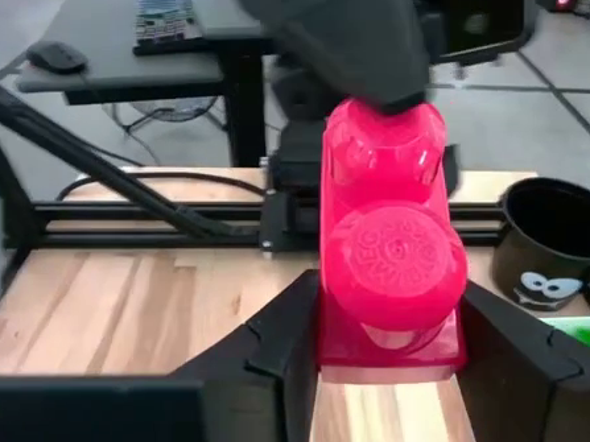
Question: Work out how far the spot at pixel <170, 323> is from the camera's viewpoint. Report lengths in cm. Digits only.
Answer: 51.7

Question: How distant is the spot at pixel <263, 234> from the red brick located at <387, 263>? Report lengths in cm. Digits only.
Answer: 50.8

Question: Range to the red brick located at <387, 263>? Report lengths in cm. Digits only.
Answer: 7.8

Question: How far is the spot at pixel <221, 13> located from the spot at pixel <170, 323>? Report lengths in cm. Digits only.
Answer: 65.2

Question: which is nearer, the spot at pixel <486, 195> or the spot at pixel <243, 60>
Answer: spot at pixel <486, 195>

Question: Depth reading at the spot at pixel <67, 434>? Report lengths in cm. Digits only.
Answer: 3.9

